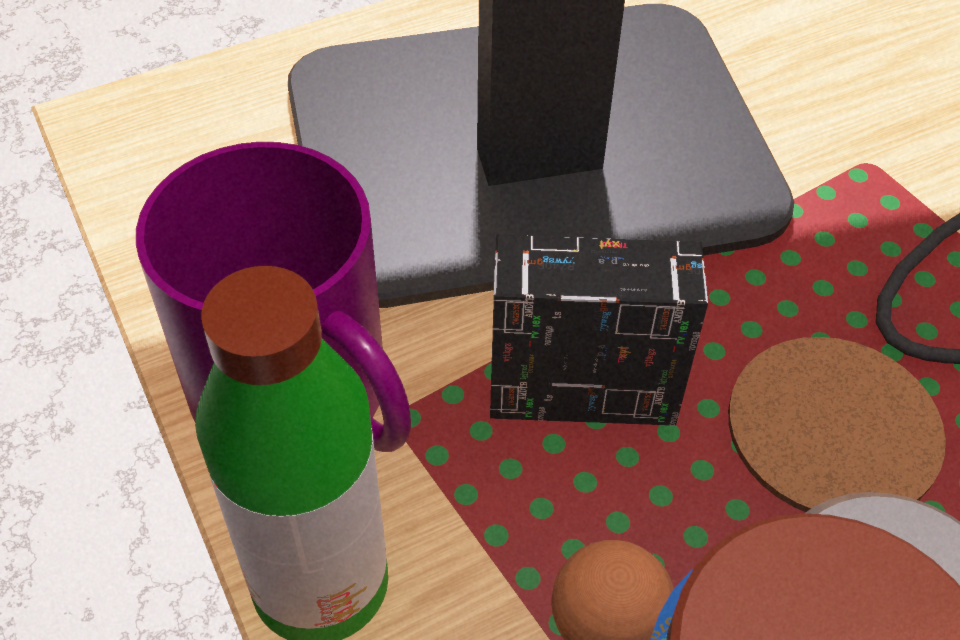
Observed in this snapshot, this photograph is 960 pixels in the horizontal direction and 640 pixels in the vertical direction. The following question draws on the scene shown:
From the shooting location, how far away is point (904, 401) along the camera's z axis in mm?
482

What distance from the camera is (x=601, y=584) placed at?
1.284 feet

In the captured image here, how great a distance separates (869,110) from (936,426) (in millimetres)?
191

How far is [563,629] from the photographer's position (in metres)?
0.400

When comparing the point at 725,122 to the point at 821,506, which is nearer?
the point at 821,506

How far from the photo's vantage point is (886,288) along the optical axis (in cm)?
51.6

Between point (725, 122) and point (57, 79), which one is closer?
point (725, 122)

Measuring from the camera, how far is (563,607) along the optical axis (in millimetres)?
398

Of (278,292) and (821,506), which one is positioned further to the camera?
(821,506)

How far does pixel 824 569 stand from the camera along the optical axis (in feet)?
0.945

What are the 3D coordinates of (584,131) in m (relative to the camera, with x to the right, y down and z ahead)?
(0.047, -0.085, 0.531)

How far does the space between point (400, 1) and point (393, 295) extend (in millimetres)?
213

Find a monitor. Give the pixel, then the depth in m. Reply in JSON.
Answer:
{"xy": [539, 138], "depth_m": 0.528}

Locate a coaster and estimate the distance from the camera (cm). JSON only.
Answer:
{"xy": [834, 423], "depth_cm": 47.5}

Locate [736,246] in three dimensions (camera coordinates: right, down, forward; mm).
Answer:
(115, -33, 532)

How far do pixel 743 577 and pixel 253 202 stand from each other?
254 millimetres

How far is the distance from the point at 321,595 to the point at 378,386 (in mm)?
72

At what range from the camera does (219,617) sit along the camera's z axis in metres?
1.101

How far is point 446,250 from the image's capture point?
1.711 ft
